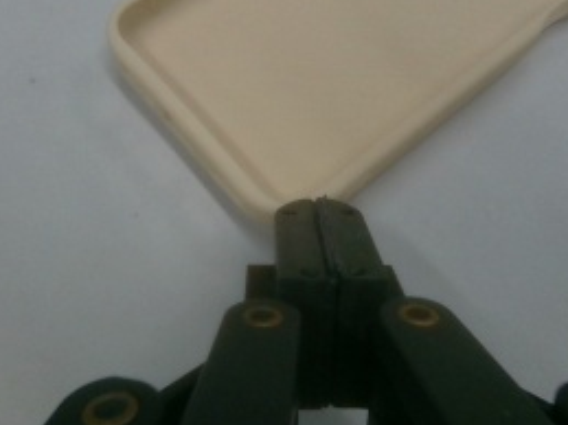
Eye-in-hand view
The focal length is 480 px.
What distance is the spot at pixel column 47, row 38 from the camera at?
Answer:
Roughly 13.3 centimeters from the viewpoint.
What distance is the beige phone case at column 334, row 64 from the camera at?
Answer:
Roughly 12.9 centimeters from the viewpoint.
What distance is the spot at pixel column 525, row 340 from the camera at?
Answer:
Roughly 10.5 centimeters from the viewpoint.
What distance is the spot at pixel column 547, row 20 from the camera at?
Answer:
Roughly 13.5 centimeters from the viewpoint.
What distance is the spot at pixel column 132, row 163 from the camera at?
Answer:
Roughly 11.9 centimeters from the viewpoint.
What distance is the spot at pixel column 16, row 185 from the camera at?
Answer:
Roughly 11.7 centimeters from the viewpoint.
